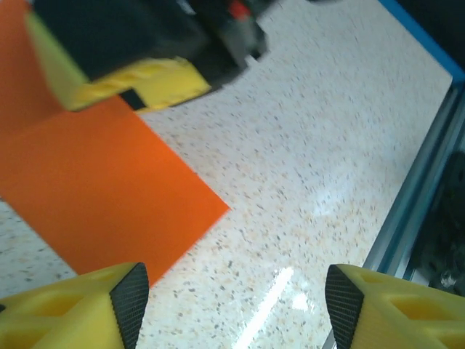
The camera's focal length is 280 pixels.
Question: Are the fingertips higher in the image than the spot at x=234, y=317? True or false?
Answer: True.

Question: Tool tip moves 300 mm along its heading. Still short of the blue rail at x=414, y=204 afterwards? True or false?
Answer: false

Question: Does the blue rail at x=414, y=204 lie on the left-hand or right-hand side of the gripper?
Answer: I'm going with right.

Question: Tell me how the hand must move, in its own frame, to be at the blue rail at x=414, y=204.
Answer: Move the gripper 199 mm to the right, 101 mm down and 201 mm forward.

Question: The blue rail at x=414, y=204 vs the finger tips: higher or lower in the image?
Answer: In the image, the blue rail at x=414, y=204 appears higher than the finger tips.

